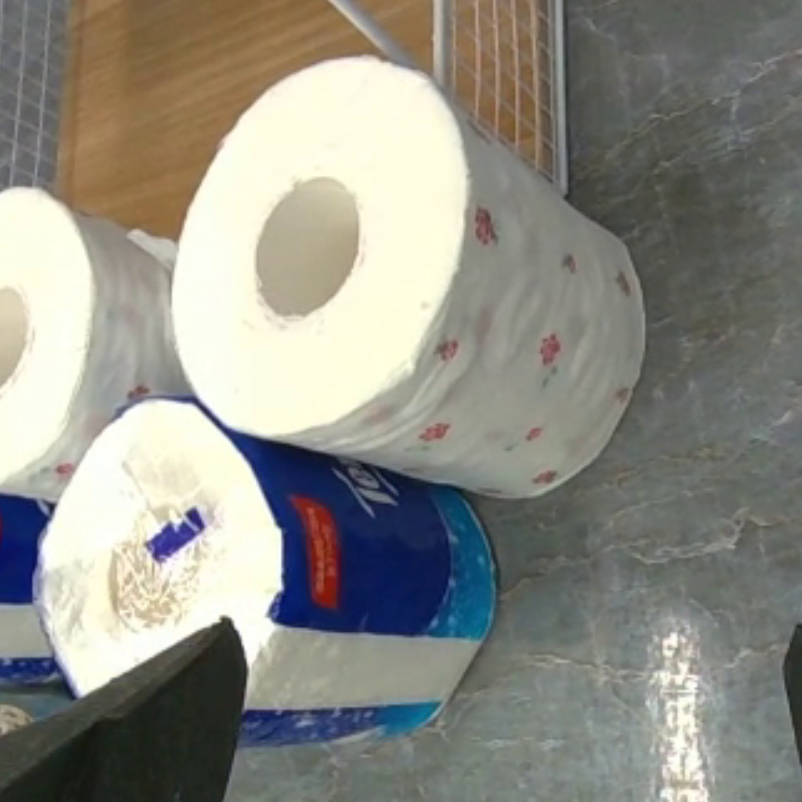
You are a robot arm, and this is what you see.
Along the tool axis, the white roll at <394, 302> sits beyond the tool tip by 121 mm.
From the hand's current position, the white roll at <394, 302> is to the left.
